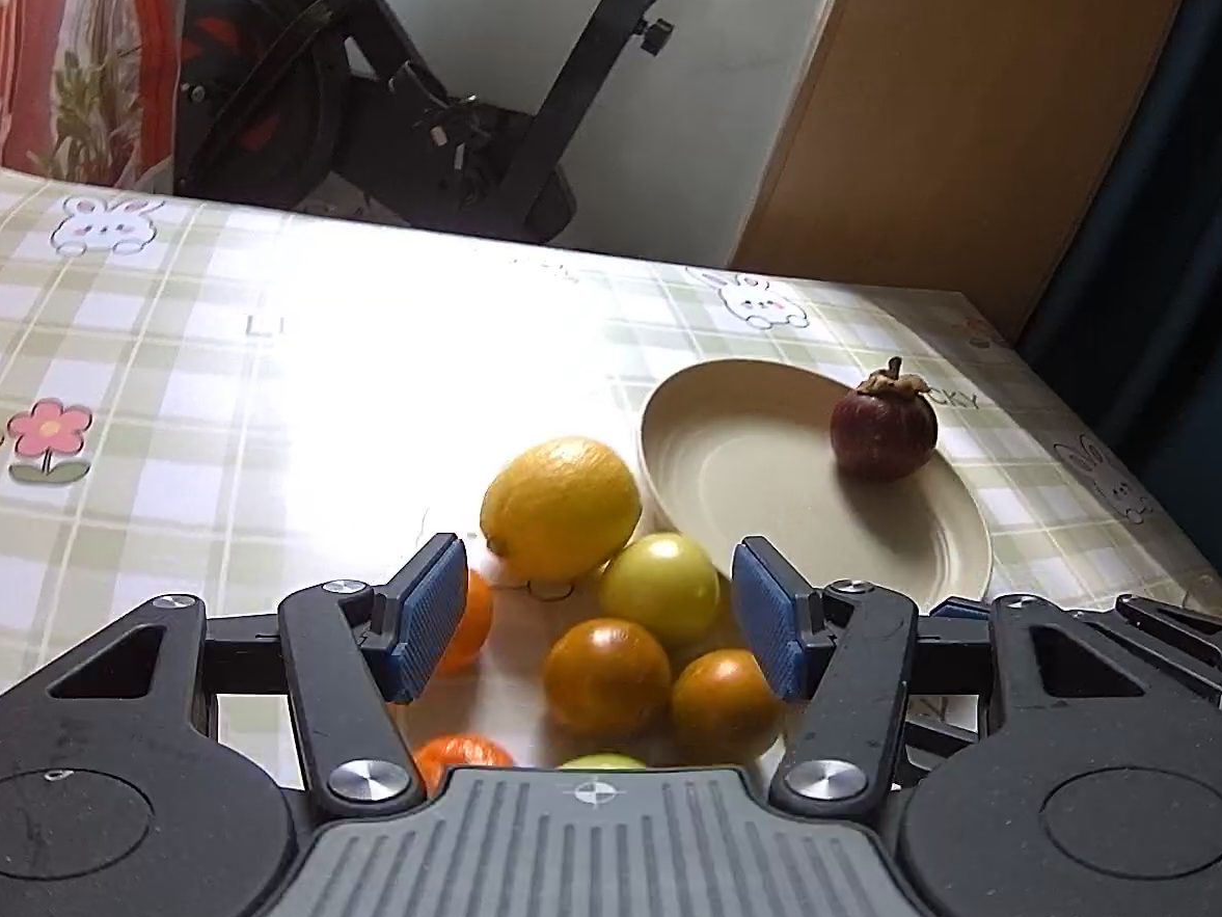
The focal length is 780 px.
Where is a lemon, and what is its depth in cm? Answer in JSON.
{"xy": [563, 508], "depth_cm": 28.1}
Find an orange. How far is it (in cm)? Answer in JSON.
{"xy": [609, 667], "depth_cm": 24.0}
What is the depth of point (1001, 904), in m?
0.041
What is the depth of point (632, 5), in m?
0.957
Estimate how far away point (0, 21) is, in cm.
49.2
